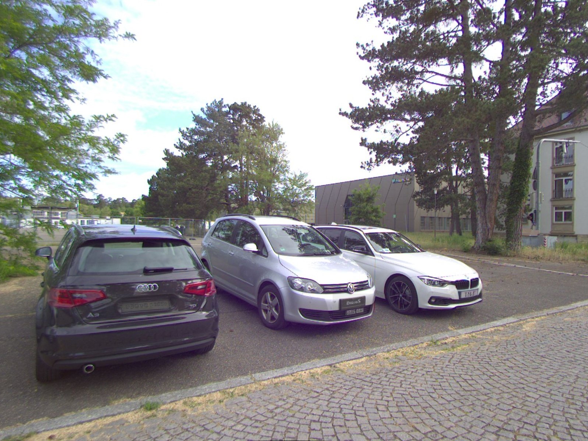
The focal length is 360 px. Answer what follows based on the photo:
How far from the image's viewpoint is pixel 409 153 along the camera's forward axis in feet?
51.3

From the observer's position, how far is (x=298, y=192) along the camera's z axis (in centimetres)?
4413

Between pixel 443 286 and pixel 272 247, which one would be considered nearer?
pixel 272 247

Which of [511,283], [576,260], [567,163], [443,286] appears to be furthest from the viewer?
[567,163]

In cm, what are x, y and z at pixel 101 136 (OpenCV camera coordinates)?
(-555, -233, 1042)

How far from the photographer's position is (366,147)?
55.0 ft

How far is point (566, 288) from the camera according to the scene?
8.82 meters

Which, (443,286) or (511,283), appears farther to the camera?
(511,283)

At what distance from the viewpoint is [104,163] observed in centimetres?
1446

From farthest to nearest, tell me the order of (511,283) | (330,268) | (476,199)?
(476,199)
(511,283)
(330,268)

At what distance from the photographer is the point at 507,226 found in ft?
61.4

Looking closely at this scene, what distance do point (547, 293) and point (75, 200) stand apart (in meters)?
12.3

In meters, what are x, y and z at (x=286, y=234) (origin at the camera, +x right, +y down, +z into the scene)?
(-0.16, 0.27, 7.19)

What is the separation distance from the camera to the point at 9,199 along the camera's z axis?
13.9m

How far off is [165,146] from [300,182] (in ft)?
58.9

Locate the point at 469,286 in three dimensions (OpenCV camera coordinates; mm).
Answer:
(3054, 1107, 6333)

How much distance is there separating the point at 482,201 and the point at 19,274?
1939 cm

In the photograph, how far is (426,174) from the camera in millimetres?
43149

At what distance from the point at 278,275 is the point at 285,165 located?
4061 cm

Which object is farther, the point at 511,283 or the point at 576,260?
the point at 576,260

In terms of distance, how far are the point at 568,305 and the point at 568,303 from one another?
1.06 feet

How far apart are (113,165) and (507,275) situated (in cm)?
1370

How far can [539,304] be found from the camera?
7.25 meters
